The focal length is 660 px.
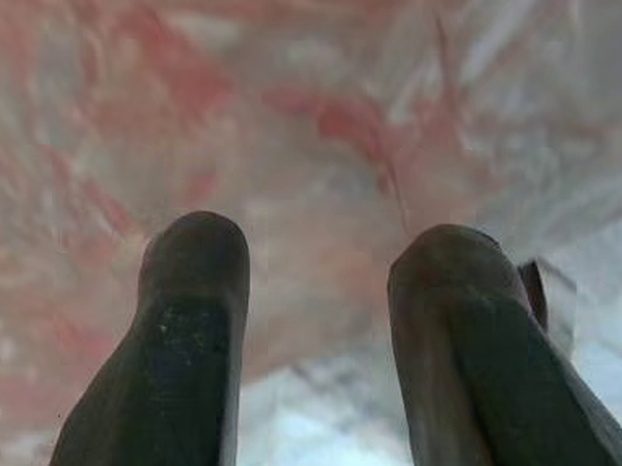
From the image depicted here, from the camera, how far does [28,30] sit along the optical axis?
0.204 m

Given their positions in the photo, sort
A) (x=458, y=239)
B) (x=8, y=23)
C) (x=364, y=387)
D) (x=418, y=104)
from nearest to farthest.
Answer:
(x=458, y=239) < (x=8, y=23) < (x=418, y=104) < (x=364, y=387)

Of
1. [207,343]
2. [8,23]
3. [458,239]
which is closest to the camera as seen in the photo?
[207,343]

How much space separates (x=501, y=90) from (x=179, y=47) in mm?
192

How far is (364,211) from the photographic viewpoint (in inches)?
15.55

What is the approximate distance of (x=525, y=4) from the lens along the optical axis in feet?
1.016

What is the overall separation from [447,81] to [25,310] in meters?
0.238

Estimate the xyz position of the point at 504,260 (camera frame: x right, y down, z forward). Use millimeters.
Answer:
(28, 4, 98)

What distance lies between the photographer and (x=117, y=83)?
0.237m

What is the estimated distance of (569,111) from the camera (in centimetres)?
41.1

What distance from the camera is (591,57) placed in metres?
0.373

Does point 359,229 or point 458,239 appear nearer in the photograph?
point 458,239

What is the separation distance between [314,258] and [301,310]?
64 millimetres

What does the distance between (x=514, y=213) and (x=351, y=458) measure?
38.1cm

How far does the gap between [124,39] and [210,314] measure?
176mm

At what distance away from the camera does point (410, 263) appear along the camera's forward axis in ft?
0.321

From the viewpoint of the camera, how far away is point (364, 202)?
38.6 cm

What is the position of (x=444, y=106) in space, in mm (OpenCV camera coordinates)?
(68, -65, 345)

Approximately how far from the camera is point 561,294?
33.51 inches

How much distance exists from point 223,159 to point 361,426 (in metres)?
0.539

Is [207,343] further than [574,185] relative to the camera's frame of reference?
No

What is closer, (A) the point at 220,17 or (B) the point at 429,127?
(A) the point at 220,17

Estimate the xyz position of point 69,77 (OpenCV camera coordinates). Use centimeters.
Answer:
(-8.4, -5.4, 22.5)
